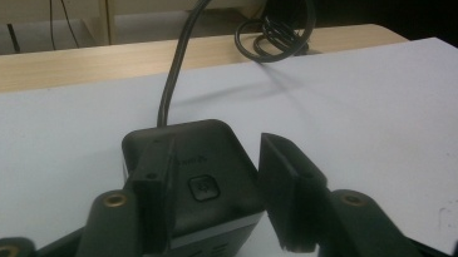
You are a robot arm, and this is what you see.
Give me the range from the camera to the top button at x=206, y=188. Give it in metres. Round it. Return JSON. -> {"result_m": 0.12}
